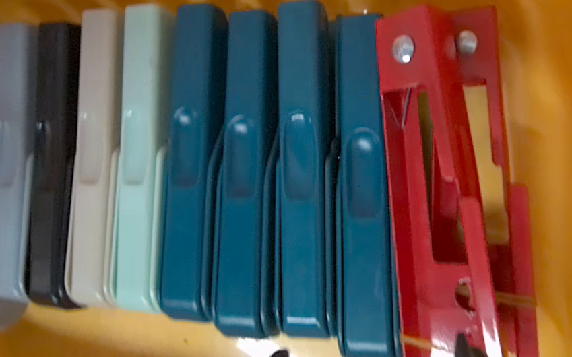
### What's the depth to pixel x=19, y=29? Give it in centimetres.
27

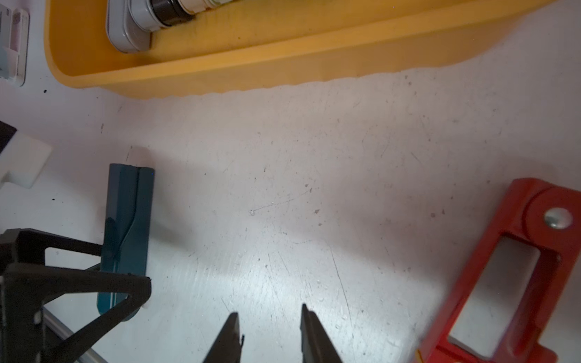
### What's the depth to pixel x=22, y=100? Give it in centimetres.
33

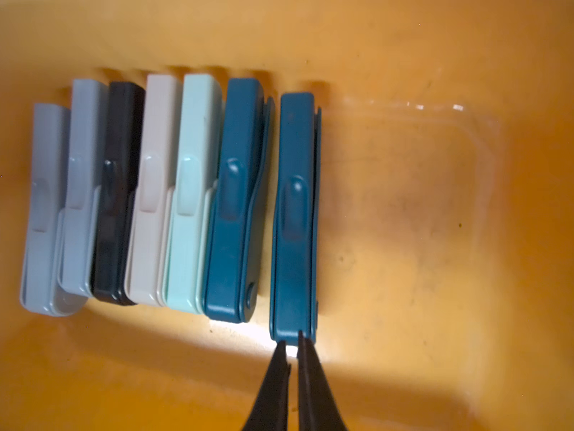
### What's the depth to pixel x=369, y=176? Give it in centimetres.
17

